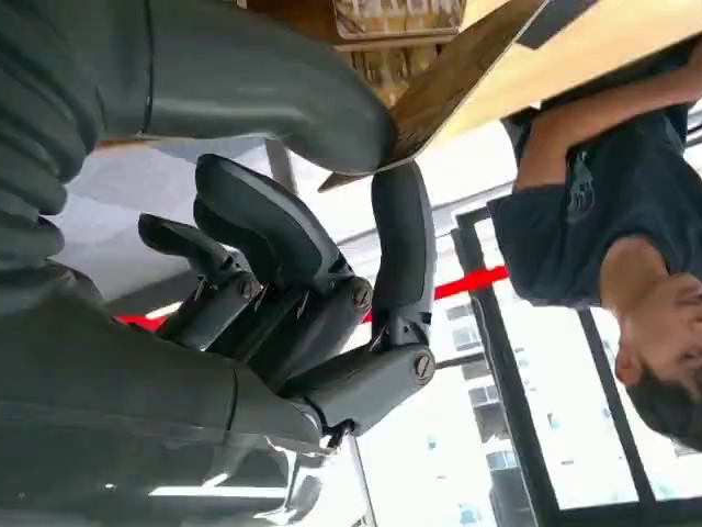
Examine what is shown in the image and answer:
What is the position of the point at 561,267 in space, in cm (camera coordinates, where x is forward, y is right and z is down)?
(73.5, 33.0, 0.6)

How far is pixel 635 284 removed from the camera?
66.8cm

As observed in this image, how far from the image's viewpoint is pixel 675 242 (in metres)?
0.684

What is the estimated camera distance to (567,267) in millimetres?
731

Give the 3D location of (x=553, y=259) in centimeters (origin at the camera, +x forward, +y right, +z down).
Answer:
(73.9, 31.9, -0.6)

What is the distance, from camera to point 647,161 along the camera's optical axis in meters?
0.720

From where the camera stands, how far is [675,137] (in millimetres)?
772

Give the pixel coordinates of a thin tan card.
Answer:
(452, 82)

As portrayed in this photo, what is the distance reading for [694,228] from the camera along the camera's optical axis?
2.264ft

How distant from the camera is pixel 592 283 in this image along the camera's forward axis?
28.21 inches

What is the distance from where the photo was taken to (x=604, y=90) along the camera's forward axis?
74.3 cm
